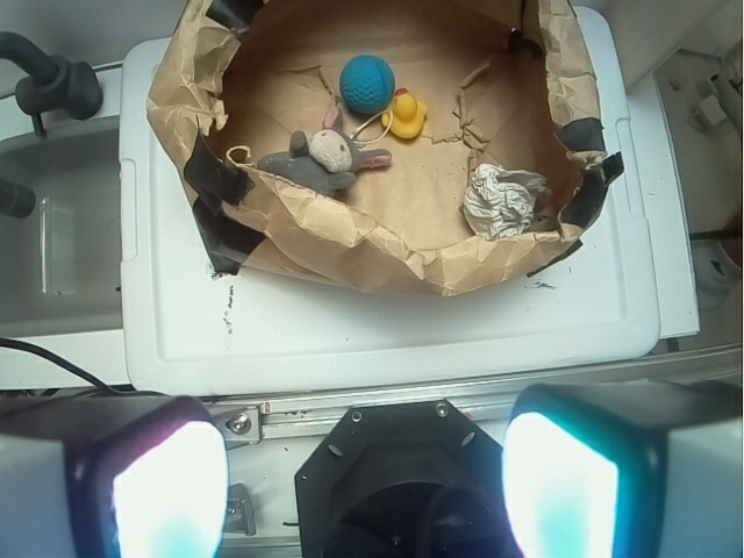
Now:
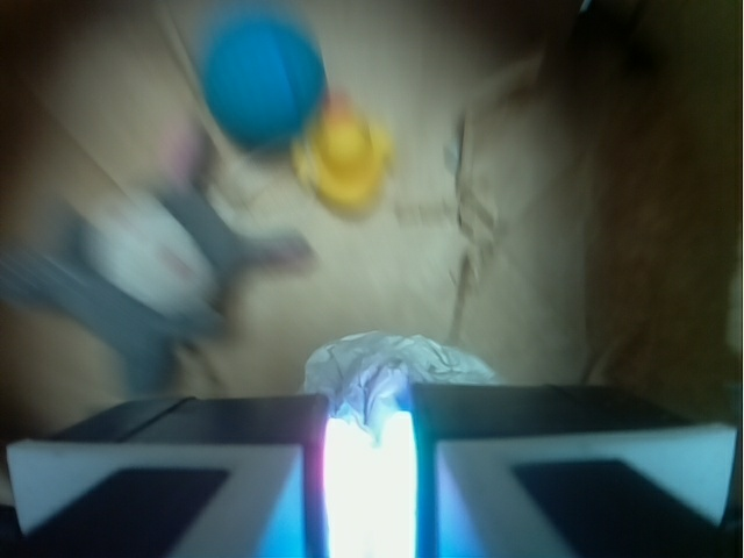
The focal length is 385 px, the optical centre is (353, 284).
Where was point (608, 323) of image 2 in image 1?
[550, 182]
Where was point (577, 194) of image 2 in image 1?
[523, 122]
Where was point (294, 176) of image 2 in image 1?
[381, 128]
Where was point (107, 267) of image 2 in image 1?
[316, 153]
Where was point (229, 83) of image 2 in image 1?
[358, 83]
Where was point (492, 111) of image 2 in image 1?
[474, 89]
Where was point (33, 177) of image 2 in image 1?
[258, 138]
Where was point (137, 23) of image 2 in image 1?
[303, 67]
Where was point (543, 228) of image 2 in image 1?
[508, 141]
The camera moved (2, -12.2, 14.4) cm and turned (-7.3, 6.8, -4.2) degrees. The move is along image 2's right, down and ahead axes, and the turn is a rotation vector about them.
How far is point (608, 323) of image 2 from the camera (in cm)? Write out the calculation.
In image 1: (550, 182)
Lens distortion: too large to triangulate
Estimated depth ≈ 15.2 cm
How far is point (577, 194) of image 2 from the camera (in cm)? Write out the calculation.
In image 1: (523, 122)
Lens distortion: small
Without the rotation = (523, 122) rotated by (7.3, -6.8, 4.2) degrees = (492, 82)
Shift in y = 82 − 194 = -112 px
Pixels from centre = 82 − 284 = -202 px
Depth = (focal length × move down − pixels from centre × move ahead) / shift = (385 × (-12.2) − (-202) × 14.4) / (-112) = (-4697 − (-2908.8)) / (-112) = -1788.2 / (-112) = 16.0 cm
